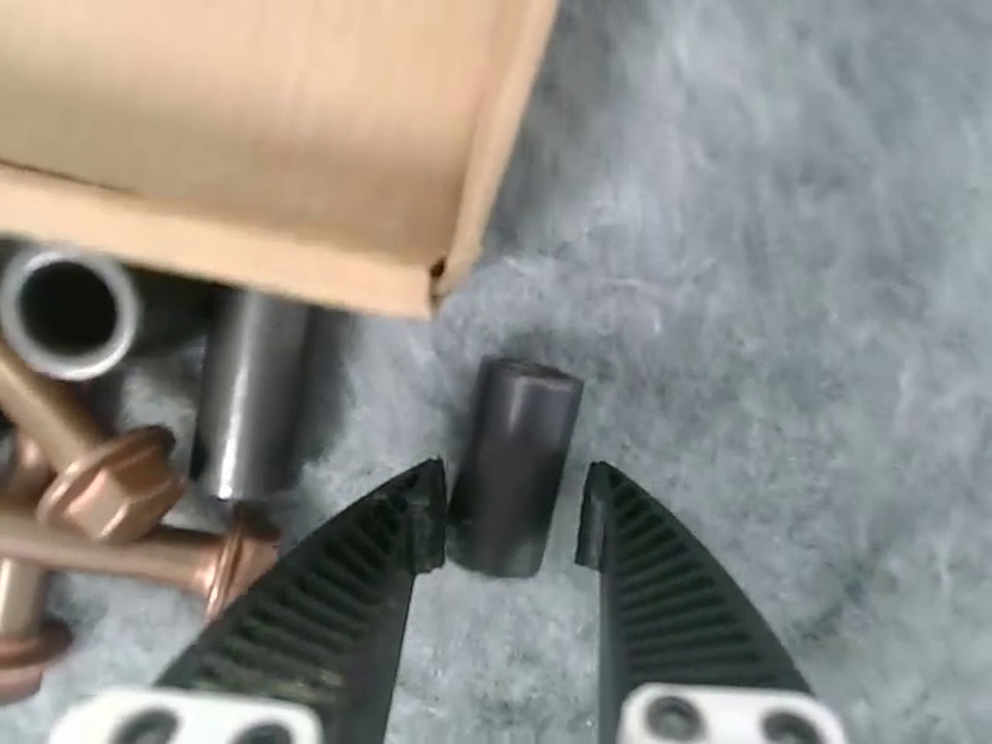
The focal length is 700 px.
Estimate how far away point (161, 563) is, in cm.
11.5
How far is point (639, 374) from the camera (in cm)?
13.0
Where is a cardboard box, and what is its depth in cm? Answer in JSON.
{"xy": [298, 148], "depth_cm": 12.2}
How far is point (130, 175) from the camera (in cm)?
12.1
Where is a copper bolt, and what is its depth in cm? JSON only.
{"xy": [115, 487], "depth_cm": 10.0}
